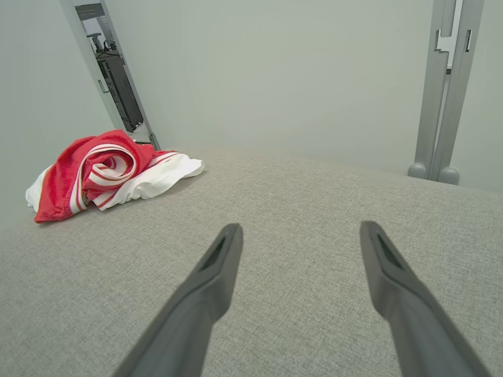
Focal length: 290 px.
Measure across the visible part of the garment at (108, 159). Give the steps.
Real size ≈ 9.7 cm
Endpoints: (102, 134), (120, 204)
Size in pixels = √((120 - 102)² + (204 - 134)²) = 72 px
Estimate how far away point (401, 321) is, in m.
0.072
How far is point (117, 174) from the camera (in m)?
0.370
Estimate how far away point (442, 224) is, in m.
0.276
